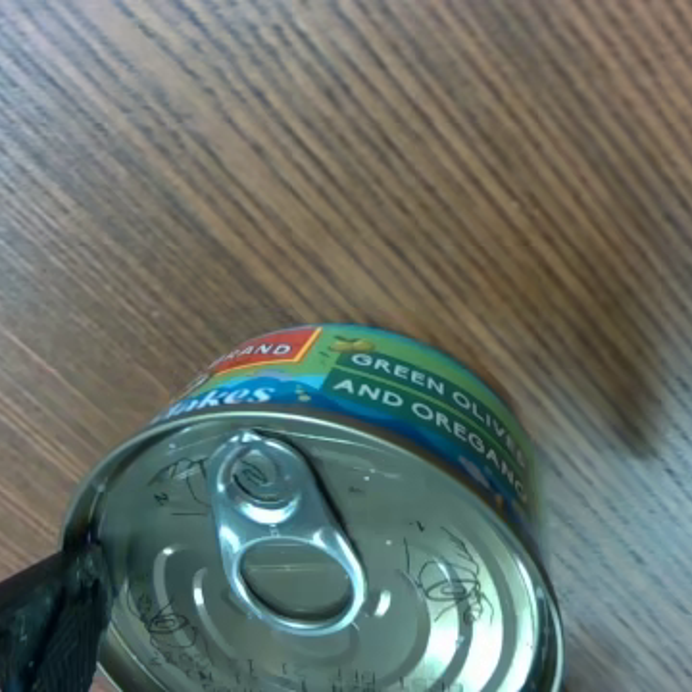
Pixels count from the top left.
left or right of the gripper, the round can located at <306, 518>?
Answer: left
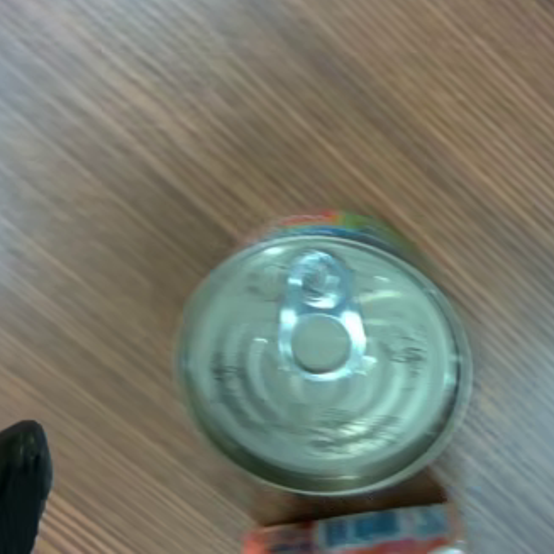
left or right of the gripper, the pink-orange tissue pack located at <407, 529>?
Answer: right
